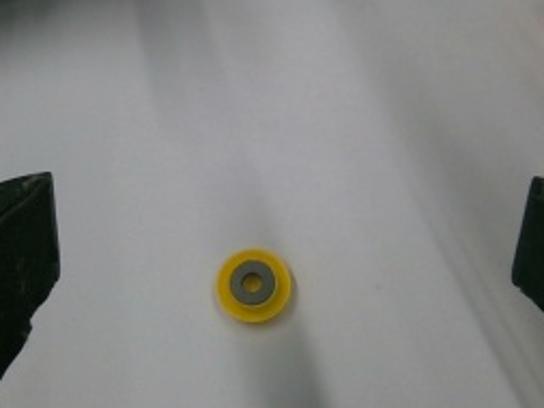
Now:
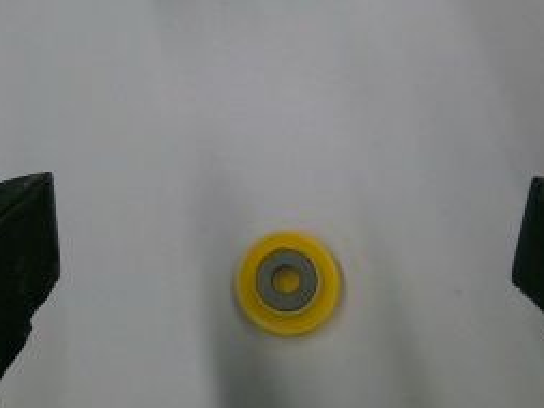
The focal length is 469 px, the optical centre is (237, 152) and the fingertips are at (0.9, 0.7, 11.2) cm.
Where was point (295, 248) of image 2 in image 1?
[259, 260]
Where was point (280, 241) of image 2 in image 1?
[248, 256]
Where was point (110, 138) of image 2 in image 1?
[113, 185]
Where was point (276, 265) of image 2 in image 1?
[245, 272]
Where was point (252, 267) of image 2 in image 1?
[227, 274]
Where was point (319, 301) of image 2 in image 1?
[277, 297]
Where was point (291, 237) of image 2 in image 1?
[257, 253]
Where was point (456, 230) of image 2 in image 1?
[377, 244]
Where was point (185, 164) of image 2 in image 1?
[173, 202]
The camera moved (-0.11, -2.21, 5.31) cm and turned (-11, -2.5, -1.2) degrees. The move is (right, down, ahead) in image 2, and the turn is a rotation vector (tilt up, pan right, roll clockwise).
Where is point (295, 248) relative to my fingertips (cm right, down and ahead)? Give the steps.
In image 1: (259, 260)
Lens distortion: small
With the camera's turn undone = (259, 260) rotated by (11, 2.5, 1.2) degrees = (278, 169)
Disparity in y = 169 - 248 = -79 px
Pixels from centre = 169 - 152 = 17 px
Depth = (focal length · move down - pixels from centre · move ahead) / disparity = (469 · (-2.21) - 17 · 5.31) / (-79) = (-1036.49 - 90.27) / (-79) = -1126.76 / (-79) = 14.3 cm
Right of the camera = (x - centre x) · depth / focal length = (295 - 237) · 14.3 / 469 = 1.8 cm
Down from the camera = (y - centre y) · depth / focal length = (248 - 152) · 14.3 / 469 = 2.9 cm
Offset = (right, down, depth) - fingertips = (1.8, 2.9, 14.3) - (0.9, 0.7, 11.2) = (0.9, 2.2, 3.1) cm
Between the fingers? no
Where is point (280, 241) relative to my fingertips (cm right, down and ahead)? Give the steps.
In image 1: (248, 256)
Lens distortion: small
With the camera's turn undone = (248, 256) rotated by (11, 2.5, 1.2) degrees = (267, 165)
Disparity in y = 165 - 241 = -76 px
Pixels from centre = 165 - 152 = 13 px
Depth = (focal length · move down - pixels from centre · move ahead) / disparity = (469 · (-2.21) - 13 · 5.31) / (-76) = (-1036.49 - 69.03) / (-76) = -1105.52 / (-76) = 14.5 cm
Right of the camera = (x - centre x) · depth / focal length = (280 - 237) · 14.5 / 469 = 1.3 cm
Down from the camera = (y - centre y) · depth / focal length = (241 - 152) · 14.5 / 469 = 2.8 cm
Offset = (right, down, depth) - fingertips = (1.3, 2.8, 14.5) - (0.9, 0.7, 11.2) = (0.4, 2.1, 3.3) cm
Between the fingers? no
